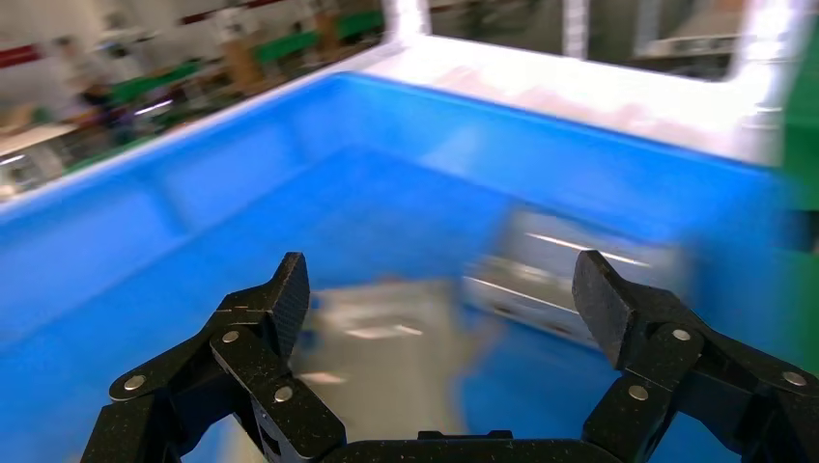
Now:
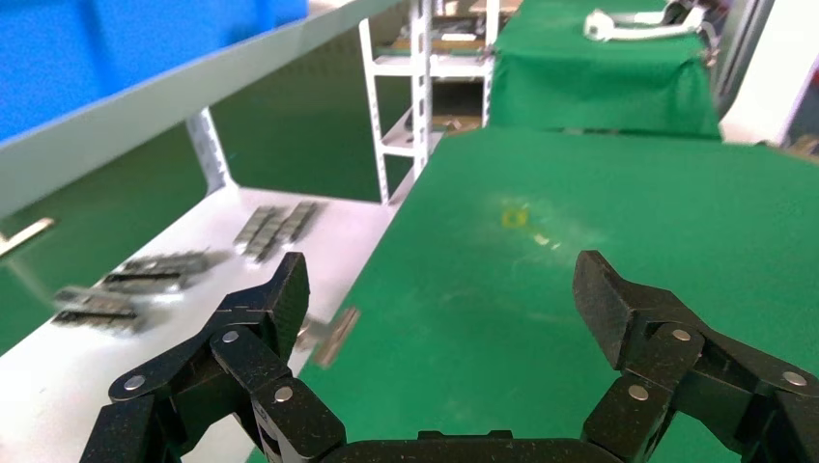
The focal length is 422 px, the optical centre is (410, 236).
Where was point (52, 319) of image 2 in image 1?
hidden
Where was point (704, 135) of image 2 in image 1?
out of view
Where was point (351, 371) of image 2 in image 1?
out of view
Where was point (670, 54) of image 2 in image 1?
out of view
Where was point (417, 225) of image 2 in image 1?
hidden
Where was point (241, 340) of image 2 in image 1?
on the gripper
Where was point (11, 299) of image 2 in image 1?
hidden
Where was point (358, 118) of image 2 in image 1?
hidden
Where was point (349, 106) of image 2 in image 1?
hidden
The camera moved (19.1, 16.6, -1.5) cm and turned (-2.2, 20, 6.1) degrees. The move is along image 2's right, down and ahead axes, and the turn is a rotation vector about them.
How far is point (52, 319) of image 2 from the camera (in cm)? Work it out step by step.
Same point in image 1: hidden, so can't triangulate
Estimated depth: about 62.8 cm
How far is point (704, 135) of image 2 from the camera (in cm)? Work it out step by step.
Same point in image 1: out of view, so can't triangulate
Estimated depth: about 116.7 cm
